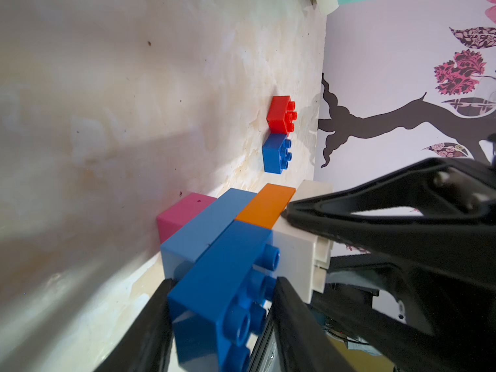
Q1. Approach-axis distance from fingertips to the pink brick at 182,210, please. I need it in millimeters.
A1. About 35 millimeters, forward only.

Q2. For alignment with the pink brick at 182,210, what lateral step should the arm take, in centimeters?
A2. Just about 2.1 centimeters to the left.

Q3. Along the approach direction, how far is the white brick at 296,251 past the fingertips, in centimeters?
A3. Roughly 1.1 centimeters.

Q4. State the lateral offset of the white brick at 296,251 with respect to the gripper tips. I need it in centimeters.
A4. It comes to 3.4 centimeters to the right.

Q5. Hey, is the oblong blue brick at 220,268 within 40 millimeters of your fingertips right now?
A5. Yes

